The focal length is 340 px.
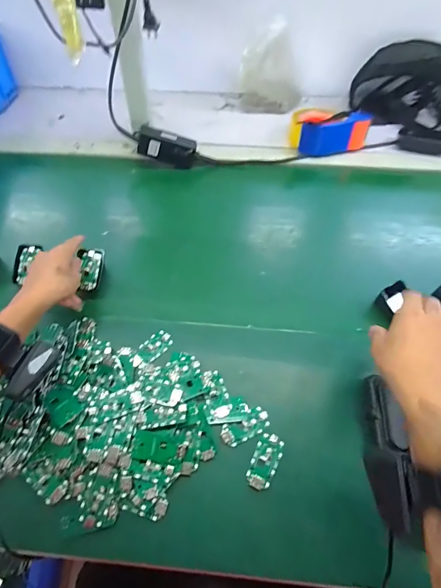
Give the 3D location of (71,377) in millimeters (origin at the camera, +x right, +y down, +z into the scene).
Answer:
(-198, 111, 435)

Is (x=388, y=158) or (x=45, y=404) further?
(x=388, y=158)

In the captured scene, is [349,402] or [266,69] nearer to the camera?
[349,402]

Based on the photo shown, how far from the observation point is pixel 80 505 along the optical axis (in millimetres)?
369

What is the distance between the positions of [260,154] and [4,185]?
56.0cm

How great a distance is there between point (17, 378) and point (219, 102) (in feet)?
2.68

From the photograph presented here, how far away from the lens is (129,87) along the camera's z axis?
2.067ft

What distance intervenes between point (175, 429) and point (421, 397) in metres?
0.27

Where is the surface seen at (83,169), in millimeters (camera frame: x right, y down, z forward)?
(-286, -255, 705)

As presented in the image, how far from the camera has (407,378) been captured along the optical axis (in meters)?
0.34

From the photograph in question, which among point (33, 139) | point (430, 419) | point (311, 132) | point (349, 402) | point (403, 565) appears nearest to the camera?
point (430, 419)

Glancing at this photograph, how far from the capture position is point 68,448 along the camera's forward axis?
0.39 meters

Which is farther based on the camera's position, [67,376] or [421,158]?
[421,158]

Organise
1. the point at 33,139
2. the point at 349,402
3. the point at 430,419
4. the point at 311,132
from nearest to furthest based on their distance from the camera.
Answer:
the point at 430,419, the point at 349,402, the point at 311,132, the point at 33,139

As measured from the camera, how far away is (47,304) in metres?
0.42

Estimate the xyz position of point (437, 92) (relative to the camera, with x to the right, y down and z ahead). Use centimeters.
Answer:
(48.7, -45.4, 82.8)

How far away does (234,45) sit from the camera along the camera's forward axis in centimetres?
84.1

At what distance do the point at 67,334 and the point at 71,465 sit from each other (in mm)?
175

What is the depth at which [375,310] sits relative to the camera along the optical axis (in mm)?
546

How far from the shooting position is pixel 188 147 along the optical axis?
0.69 metres

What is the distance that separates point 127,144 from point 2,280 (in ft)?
1.30

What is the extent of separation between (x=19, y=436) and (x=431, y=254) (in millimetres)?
700

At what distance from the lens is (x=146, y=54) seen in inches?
29.12
